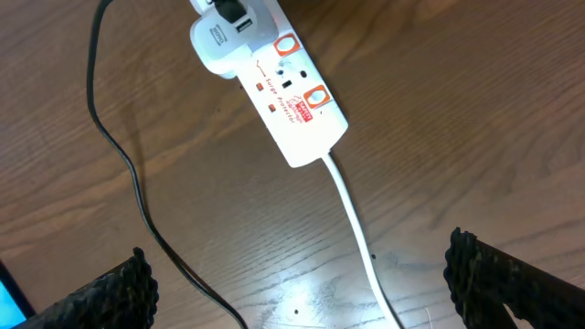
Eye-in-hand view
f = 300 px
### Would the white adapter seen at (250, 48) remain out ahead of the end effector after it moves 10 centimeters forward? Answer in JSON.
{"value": true}

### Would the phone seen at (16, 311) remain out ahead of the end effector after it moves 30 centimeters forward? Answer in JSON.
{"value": false}

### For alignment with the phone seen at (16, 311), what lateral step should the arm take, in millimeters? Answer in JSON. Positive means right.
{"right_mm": -312}

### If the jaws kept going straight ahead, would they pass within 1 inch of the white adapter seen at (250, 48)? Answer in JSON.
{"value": false}

